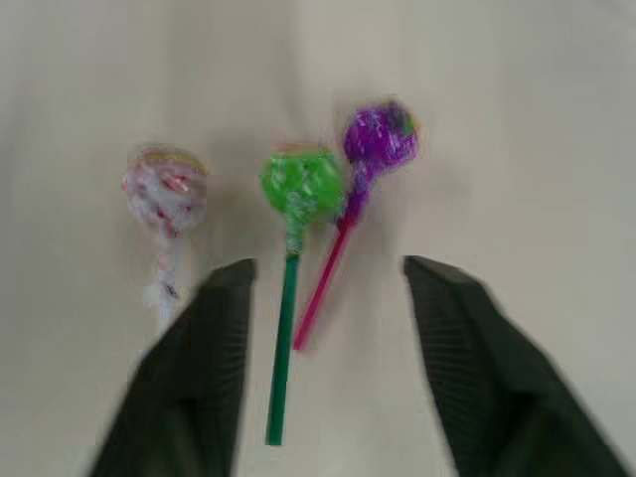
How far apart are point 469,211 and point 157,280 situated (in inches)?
4.32

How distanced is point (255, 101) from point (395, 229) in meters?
0.07

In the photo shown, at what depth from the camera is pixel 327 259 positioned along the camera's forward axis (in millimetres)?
132

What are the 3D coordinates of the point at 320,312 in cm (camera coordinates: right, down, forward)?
(0.2, 2.4, 12.5)

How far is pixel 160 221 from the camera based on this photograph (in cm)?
12.0

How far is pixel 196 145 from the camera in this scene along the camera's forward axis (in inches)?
5.72

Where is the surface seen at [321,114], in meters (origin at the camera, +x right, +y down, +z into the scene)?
(0.003, -0.048, 0.153)

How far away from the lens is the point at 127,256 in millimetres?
133

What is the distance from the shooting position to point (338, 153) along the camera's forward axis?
14.7cm

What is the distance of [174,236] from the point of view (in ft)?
0.41

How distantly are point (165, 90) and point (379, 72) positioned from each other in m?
0.09

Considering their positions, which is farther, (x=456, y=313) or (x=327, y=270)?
(x=327, y=270)

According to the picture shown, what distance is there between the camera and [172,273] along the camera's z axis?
0.413 feet

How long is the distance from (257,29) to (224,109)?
1.65 inches

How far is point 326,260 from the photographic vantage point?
0.13m

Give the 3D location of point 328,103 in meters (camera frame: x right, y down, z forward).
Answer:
(0.006, -0.053, 0.154)

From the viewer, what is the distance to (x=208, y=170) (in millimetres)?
143

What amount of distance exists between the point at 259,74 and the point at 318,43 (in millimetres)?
29

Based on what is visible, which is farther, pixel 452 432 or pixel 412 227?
pixel 412 227

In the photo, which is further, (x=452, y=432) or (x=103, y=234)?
(x=103, y=234)

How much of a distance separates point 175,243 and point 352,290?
0.06m
